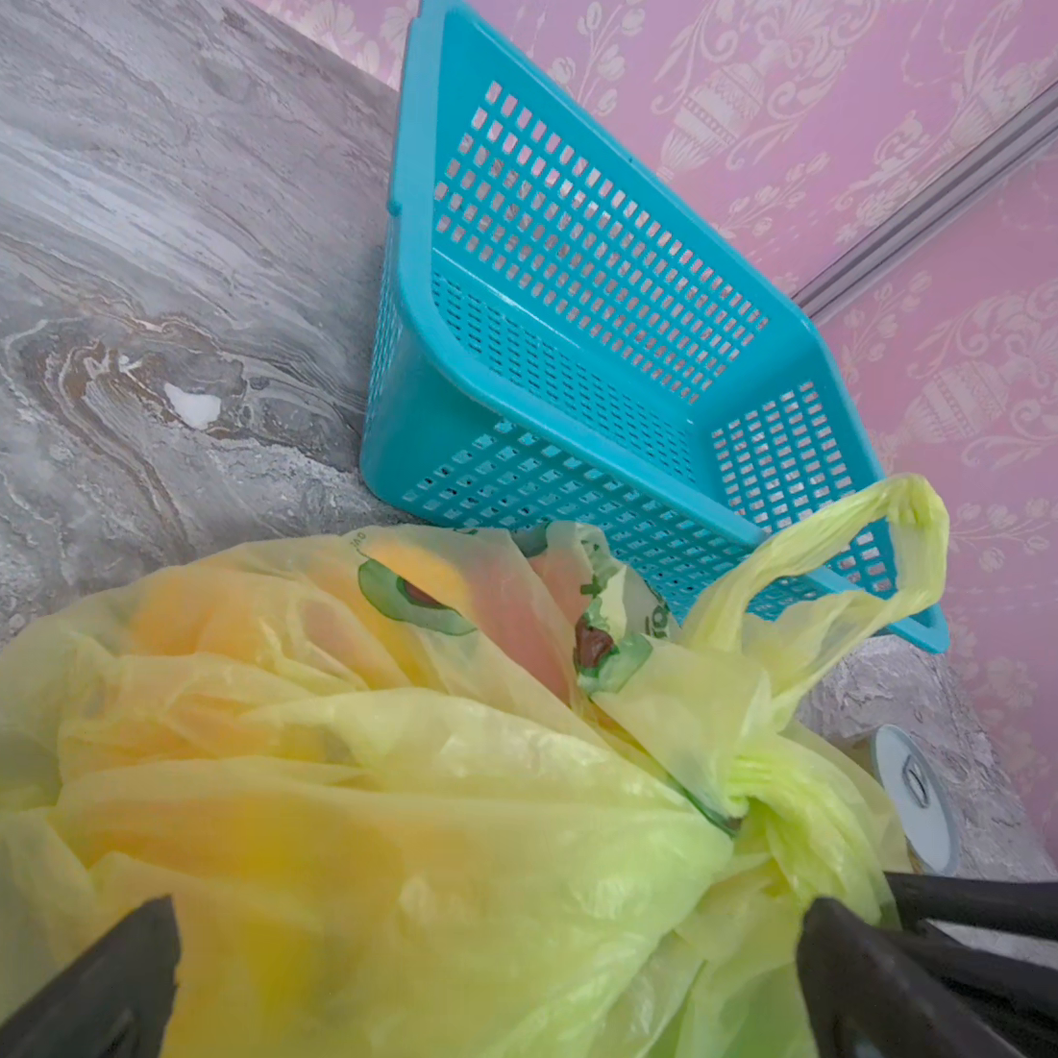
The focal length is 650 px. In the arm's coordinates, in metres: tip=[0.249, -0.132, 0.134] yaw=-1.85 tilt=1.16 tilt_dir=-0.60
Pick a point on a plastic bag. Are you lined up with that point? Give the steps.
Plastic bag: at (485, 814)
Going straight down, the gripper lands at: (210, 986)
Offset right in the picture ≈ 0.014 m
Offset up in the picture ≈ 0.023 m
Picture right, in the arm's axes = (cos(yaw), sin(yaw)) = (cos(-1.85), sin(-1.85)) = (-0.276, -0.961)
Picture up, in the arm's axes = (-sin(yaw), cos(yaw)) = (0.961, -0.276)
Move = offset right * picture right + offset up * picture up = 0.014 * (-0.276, -0.961) + 0.023 * (0.961, -0.276) = (0.018, -0.020) m
New position = tip + move = (0.249, -0.132) + (0.018, -0.020) = (0.267, -0.152) m
Distance to move = sqrt(0.018^2 + (-0.020)^2) = 0.027 m
Lined up (within 0.02 m)? 0.027 >= 0.02, so no
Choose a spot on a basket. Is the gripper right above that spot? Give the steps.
Basket: at (606, 381)
Going straight down, the gripper lands at: (210, 986)
Offset right in the picture ≈ 0.200 m
Offset up in the picture ≈ 0.359 m
Picture right, in the arm's axes = (cos(yaw), sin(yaw)) = (cos(-1.85), sin(-1.85)) = (-0.276, -0.961)
Picture up, in the arm's axes = (-sin(yaw), cos(yaw)) = (0.961, -0.276)
Move = offset right * picture right + offset up * picture up = 0.200 * (-0.276, -0.961) + 0.359 * (0.961, -0.276) = (0.290, -0.291) m
New position = tip + move = (0.249, -0.132) + (0.290, -0.291) = (0.539, -0.423) m
Distance to move = sqrt(0.290^2 + (-0.291)^2) = 0.411 m
Lined up (within 0.02 m)? 0.411 >= 0.02, so no
